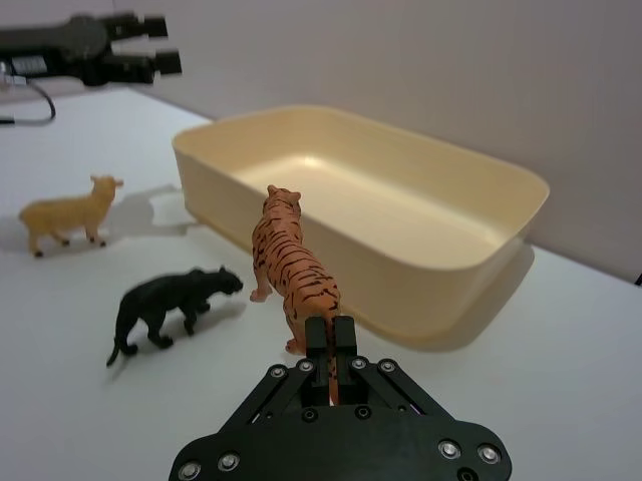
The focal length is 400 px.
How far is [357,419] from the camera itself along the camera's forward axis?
111 mm

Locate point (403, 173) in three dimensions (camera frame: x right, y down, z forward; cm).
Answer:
(10.5, -8.7, 51.3)

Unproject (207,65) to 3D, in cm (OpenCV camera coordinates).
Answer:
(-20.3, -30.8, 68.8)

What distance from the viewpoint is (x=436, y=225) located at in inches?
18.51

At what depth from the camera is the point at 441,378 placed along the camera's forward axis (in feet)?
0.948

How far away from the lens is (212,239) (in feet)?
1.365

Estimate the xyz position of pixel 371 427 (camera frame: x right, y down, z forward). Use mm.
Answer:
(14, 52, 108)

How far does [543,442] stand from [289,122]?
477 mm

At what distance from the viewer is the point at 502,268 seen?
1.265 feet

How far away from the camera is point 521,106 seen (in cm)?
41.7

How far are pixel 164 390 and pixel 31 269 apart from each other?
0.198 m

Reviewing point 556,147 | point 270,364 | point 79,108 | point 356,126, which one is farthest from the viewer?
point 79,108

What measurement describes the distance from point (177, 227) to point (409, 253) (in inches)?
10.02

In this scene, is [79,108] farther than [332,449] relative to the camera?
Yes

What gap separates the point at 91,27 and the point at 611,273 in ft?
1.852

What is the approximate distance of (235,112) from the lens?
2.273 ft

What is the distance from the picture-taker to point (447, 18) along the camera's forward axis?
16.76 inches

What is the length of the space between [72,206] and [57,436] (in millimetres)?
205

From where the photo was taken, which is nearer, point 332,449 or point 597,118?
point 332,449

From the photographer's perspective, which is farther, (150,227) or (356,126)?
(356,126)

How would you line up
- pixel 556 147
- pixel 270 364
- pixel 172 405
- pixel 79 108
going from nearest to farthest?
pixel 172 405 → pixel 270 364 → pixel 556 147 → pixel 79 108

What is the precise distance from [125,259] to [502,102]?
1.389 feet

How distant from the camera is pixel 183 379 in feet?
0.887
